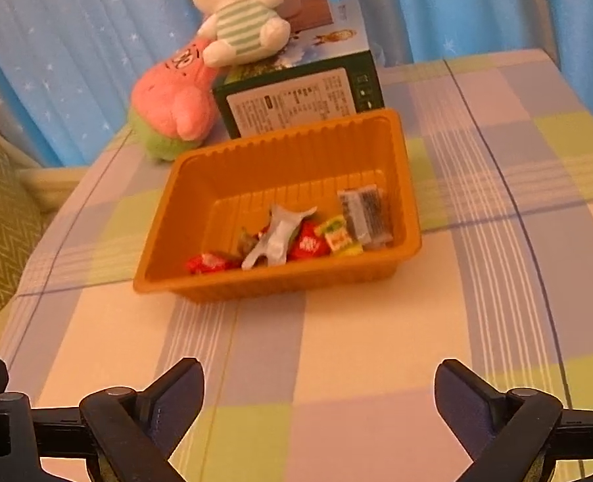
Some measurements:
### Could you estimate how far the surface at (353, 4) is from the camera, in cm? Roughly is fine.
72

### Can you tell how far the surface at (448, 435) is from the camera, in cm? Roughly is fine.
34

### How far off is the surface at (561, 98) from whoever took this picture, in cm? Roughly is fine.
60

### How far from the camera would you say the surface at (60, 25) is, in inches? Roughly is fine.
43

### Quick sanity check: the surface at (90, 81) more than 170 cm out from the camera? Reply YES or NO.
NO.

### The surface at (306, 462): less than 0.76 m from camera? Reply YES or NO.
YES.

